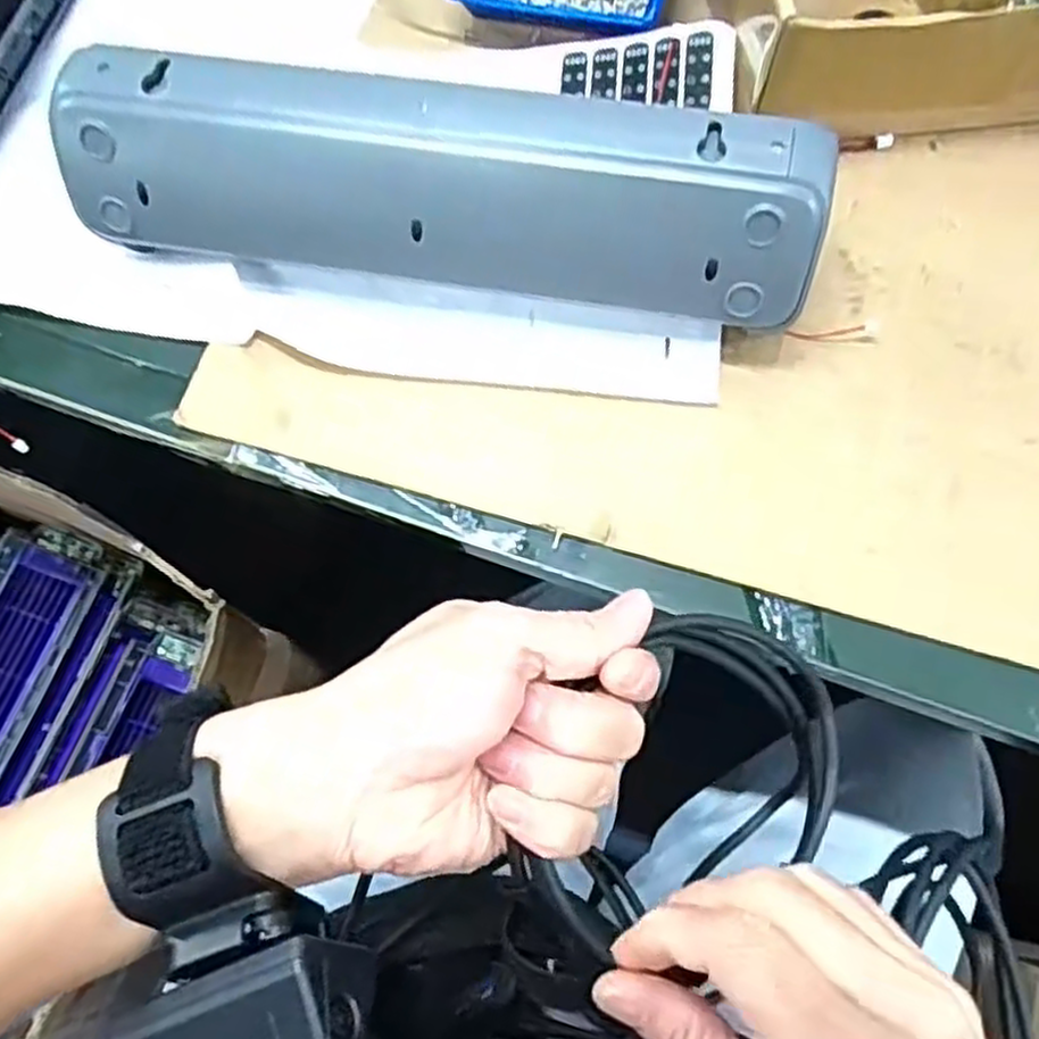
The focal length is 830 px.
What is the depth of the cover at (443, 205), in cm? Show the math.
Endpoints: (49, 125), (826, 230)
Physical size ≈ 32.1 cm
Size in the image = √((826 − 49)² + (230 − 125)²) = 784 px
Distance = focal length × physical size / size in the image = 830 × 32.1 / 784 = 34.0 cm
